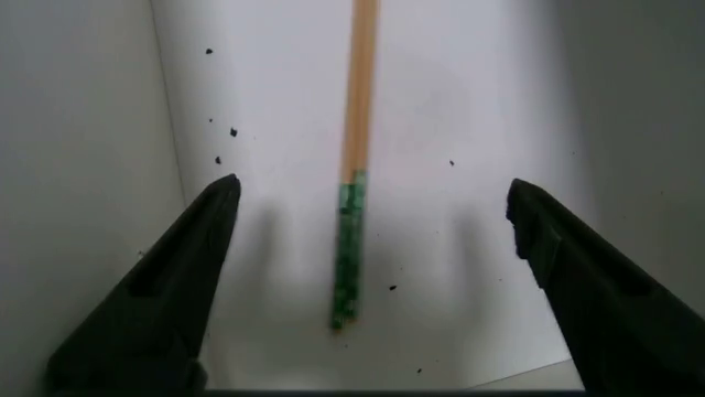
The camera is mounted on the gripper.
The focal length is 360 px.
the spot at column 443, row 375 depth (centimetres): 18.5
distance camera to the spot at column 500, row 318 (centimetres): 19.0
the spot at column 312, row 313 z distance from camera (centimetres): 17.6
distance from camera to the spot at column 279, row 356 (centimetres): 17.2
